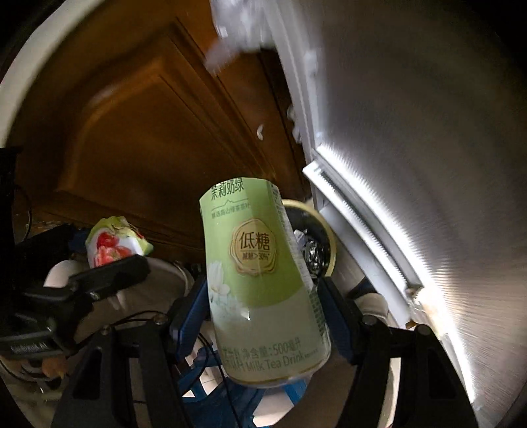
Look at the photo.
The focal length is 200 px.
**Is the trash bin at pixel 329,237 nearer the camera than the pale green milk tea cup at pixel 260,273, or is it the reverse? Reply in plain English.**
Of the trash bin at pixel 329,237 and the pale green milk tea cup at pixel 260,273, the camera is closer to the pale green milk tea cup.

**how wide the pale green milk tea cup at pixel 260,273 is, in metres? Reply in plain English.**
Measured across, the pale green milk tea cup at pixel 260,273 comes to 0.054 metres.

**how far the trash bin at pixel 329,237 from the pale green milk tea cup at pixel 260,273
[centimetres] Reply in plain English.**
Between the trash bin at pixel 329,237 and the pale green milk tea cup at pixel 260,273, the distance is 36.2 centimetres.

